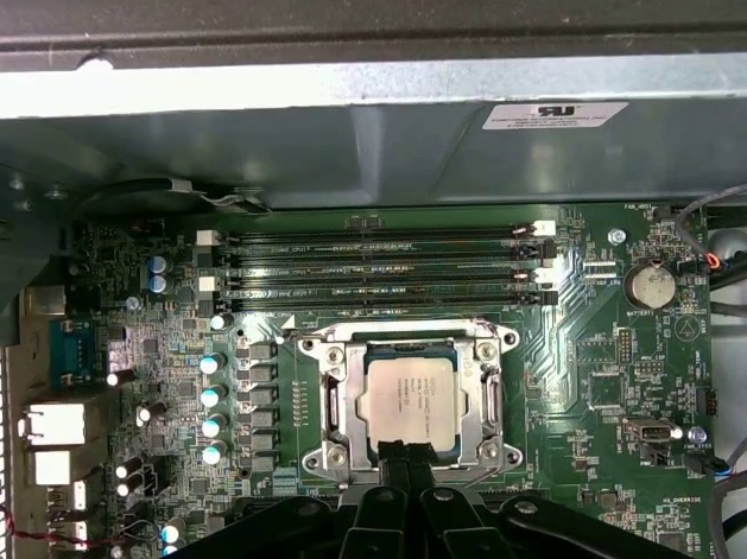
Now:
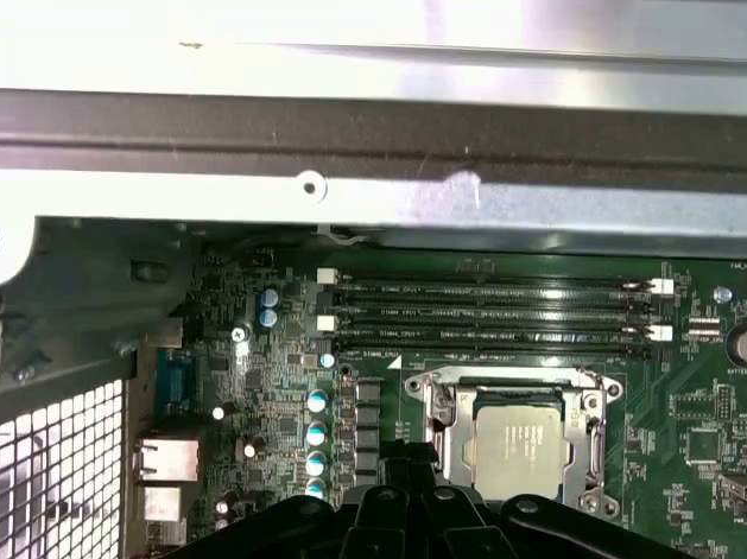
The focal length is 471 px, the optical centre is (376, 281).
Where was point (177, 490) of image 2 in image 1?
[67, 454]
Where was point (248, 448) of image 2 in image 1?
[144, 411]
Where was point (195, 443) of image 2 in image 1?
[81, 406]
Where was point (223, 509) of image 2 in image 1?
[122, 473]
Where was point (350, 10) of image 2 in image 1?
out of view
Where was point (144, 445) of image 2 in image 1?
[31, 411]
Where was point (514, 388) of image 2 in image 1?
[407, 341]
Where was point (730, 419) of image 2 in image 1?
[632, 362]
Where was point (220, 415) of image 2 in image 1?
[114, 382]
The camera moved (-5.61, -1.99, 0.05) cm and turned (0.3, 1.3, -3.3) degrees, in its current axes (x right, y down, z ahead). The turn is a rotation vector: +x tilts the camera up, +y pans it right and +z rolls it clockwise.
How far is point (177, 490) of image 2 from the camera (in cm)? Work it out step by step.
Match in image 1: (67, 454)
Lens distortion: small
With the camera's turn undone = (67, 454) rotated by (-0.3, -1.3, 3.3) degrees = (41, 441)
Parallax in x = 41 - 177 = -136 px
Pixels from centre = 41 - 376 = -335 px
Depth = (focal length * move right - pixels from centre * move ahead) / parallax = (471 * (-5.61) - (-335) * 0.05) / (-136) = (-2642.31 - (-16.75)) / (-136) = -2625.56 / (-136) = 19.3 cm
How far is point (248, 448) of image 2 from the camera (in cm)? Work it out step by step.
Match in image 1: (144, 411)
Lens distortion: small
With the camera's turn undone = (144, 411) rotated by (-0.3, -1.3, 3.3) degrees = (123, 401)
Parallax in x = 123 - 248 = -125 px
Pixels from centre = 123 - 376 = -253 px
Depth = (focal length * move right - pixels from centre * move ahead) / parallax = (471 * (-5.61) - (-253) * 0.05) / (-125) = (-2642.31 - (-12.65)) / (-125) = -2629.66 / (-125) = 21.0 cm
